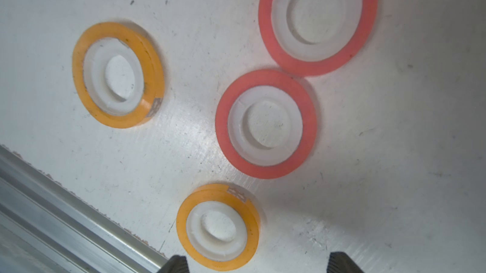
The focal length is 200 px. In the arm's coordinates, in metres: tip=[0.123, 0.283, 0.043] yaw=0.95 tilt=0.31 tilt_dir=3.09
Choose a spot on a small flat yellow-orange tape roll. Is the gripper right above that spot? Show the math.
Small flat yellow-orange tape roll: pixel (217, 227)
Spot straight below the gripper: (258, 224)
Error right in the image ≈ -0.027 m
Error up in the image ≈ -0.008 m
Image right, in the arm's axes = (cos(yaw), sin(yaw)) = (cos(0.95), sin(0.95)) = (0.582, 0.813)
Image up, in the arm's axes = (-sin(yaw), cos(yaw)) = (-0.813, 0.582)
Move = error right × image right + error up × image up = -0.027 × (0.582, 0.813) + (-0.008) × (-0.813, 0.582) = (-0.009, -0.027) m
New position = tip + move = (0.123, 0.283) + (-0.009, -0.027) = (0.114, 0.256) m
Distance to move = √((-0.009)² + (-0.027)²) = 0.028 m
Lined up (within 0.02 m)? 0.028 ≥ 0.02, so no
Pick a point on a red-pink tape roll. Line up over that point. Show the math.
Red-pink tape roll: pixel (266, 123)
Spot straight below the gripper: (258, 224)
Error right in the image ≈ 0.003 m
Error up in the image ≈ 0.056 m
Image right, in the arm's axes = (cos(yaw), sin(yaw)) = (cos(0.95), sin(0.95)) = (0.582, 0.813)
Image up, in the arm's axes = (-sin(yaw), cos(yaw)) = (-0.813, 0.582)
Move = error right × image right + error up × image up = 0.003 × (0.582, 0.813) + 0.056 × (-0.813, 0.582) = (-0.044, 0.035) m
New position = tip + move = (0.123, 0.283) + (-0.044, 0.035) = (0.079, 0.318) m
Distance to move = √((-0.044)² + 0.035²) = 0.056 m
Already lined up (within 0.02 m)? 0.056 ≥ 0.02, so no
